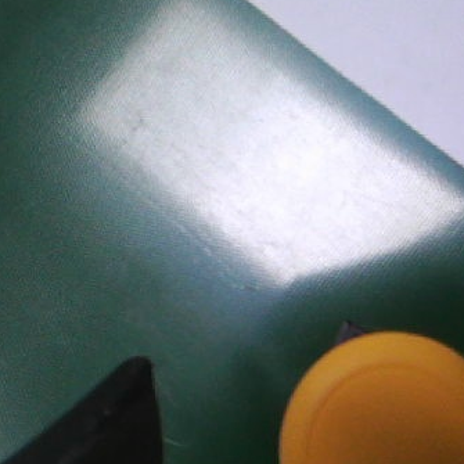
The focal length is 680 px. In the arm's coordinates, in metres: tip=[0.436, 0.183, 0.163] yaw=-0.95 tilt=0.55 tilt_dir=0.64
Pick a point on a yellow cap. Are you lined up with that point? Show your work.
Yellow cap: pixel (395, 446)
Going straight down, the gripper lands at: (341, 405)
Error right in the picture ≈ 0.008 m
Error up in the picture ≈ -0.006 m
Picture right, in the arm's axes = (cos(yaw), sin(yaw)) = (cos(-0.95), sin(-0.95)) = (0.582, -0.813)
Picture up, in the arm's axes = (-sin(yaw), cos(yaw)) = (0.813, 0.582)
Move = error right × picture right + error up × picture up = 0.008 × (0.582, -0.813) + (-0.006) × (0.813, 0.582) = (0.000, -0.010) m
New position = tip + move = (0.436, 0.183) + (0.000, -0.010) = (0.436, 0.173) m
Length of the move = √(0.000² + (-0.010)²) = 0.010 m
Lined up (within 0.02 m)? 0.010 < 0.02, so yes
